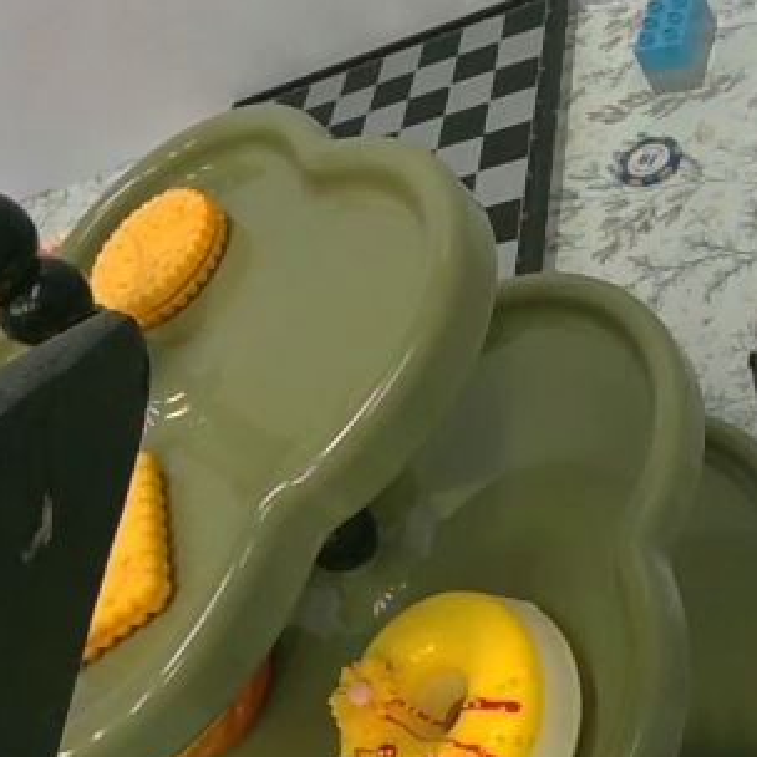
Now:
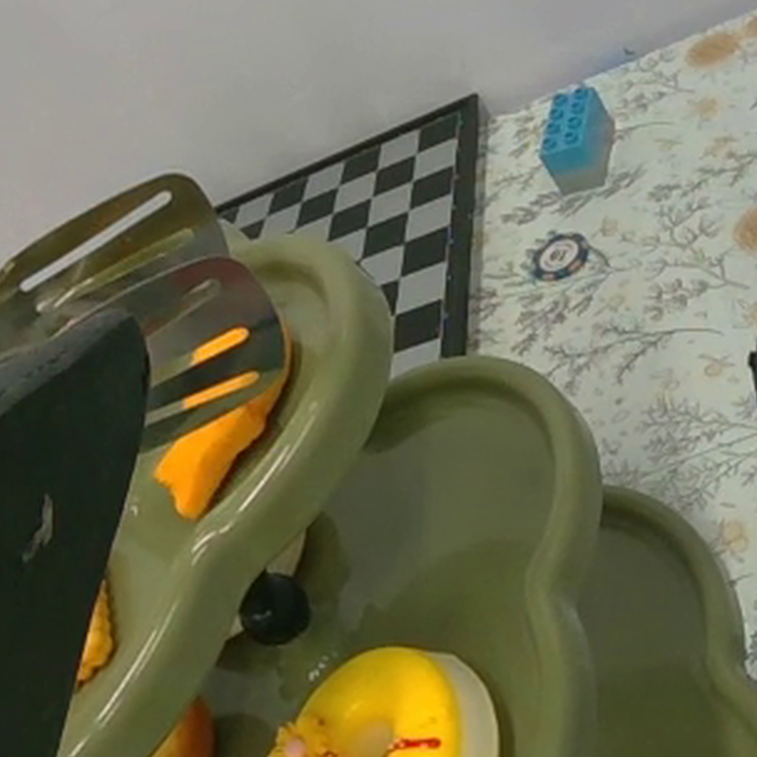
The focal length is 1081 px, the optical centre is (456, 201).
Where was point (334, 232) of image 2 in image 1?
[410, 119]
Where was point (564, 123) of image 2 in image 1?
[663, 17]
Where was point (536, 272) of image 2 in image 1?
[623, 176]
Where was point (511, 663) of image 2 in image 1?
[597, 620]
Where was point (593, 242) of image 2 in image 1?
[687, 148]
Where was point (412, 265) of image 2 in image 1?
[490, 159]
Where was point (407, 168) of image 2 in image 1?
[489, 55]
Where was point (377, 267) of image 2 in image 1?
[454, 159]
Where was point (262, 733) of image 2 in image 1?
[321, 656]
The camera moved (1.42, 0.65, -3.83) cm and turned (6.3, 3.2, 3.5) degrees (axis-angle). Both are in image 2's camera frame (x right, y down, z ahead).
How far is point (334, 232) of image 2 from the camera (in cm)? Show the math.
In image 1: (410, 119)
Lens distortion: small
Corrected for the turn = (410, 119) rotated by (-6.3, -3.2, -3.5) degrees = (348, 243)
Shift in x = 348 - 334 = 14 px
Pixels from centre = 348 - 456 = -108 px
Depth = (focal length * move right - pixels from centre * move ahead) / shift = (1081 * 1.42 - (-108) * (-3.83)) / 14 = (1535.02 - 413.64) / 14 = 1121.38 / 14 = 80.1 cm
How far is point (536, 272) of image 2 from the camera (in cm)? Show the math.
In image 1: (623, 176)
Lens distortion: small
Corrected for the turn = (623, 176) rotated by (-6.3, -3.2, -3.5) degrees = (564, 287)
Shift in x = 564 - 536 = 28 px
Pixels from centre = 564 - 456 = 108 px
Depth = (focal length * move right - pixels from centre * move ahead) / shift = (1081 * 1.42 - 108 * (-3.83)) / 28 = (1535.02 - (-413.64)) / 28 = 1948.66 / 28 = 69.6 cm
